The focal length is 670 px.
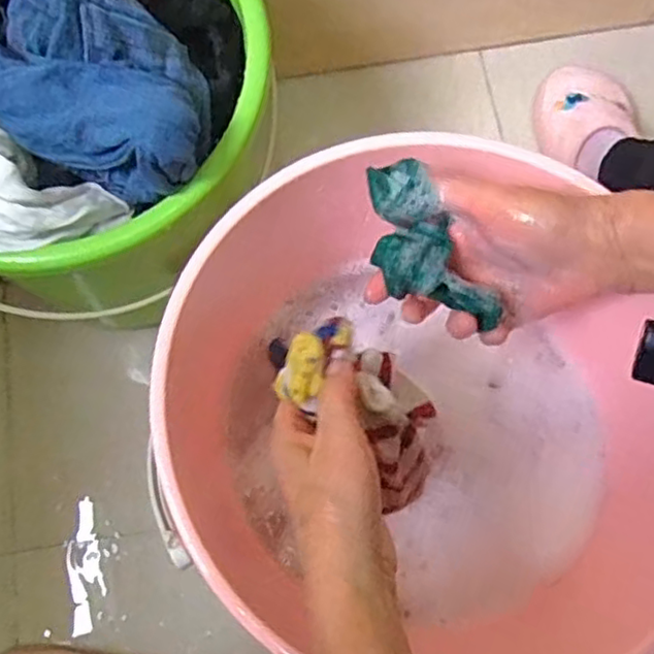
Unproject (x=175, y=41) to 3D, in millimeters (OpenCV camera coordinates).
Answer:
(-109, -206, 486)

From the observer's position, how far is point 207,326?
63.5 cm

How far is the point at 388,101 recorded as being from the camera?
2.650ft

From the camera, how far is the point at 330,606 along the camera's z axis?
0.971 ft

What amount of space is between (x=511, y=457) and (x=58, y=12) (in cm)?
44.5

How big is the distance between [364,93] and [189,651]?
64.2cm

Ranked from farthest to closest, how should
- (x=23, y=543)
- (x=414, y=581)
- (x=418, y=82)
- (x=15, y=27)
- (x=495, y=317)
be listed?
1. (x=418, y=82)
2. (x=23, y=543)
3. (x=414, y=581)
4. (x=15, y=27)
5. (x=495, y=317)

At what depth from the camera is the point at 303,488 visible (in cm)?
32.7

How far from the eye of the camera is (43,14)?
1.429ft

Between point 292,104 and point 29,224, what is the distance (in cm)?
43.1

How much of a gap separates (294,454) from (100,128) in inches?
9.47

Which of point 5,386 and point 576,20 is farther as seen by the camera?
point 576,20

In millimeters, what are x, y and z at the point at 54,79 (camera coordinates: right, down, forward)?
(-172, -156, 420)

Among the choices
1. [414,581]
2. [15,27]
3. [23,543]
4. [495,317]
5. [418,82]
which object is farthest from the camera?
[418,82]

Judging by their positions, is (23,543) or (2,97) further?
(23,543)

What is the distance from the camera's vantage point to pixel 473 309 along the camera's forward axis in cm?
38.8

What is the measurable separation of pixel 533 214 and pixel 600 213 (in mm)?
32

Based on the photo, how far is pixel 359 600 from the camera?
0.296 metres

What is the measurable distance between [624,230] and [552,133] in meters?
0.468

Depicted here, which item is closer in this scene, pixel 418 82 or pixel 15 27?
pixel 15 27

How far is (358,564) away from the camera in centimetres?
30.4

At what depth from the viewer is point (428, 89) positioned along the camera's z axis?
0.819 m

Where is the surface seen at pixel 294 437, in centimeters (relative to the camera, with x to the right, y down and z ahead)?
(-1.7, 5.9, 35.3)
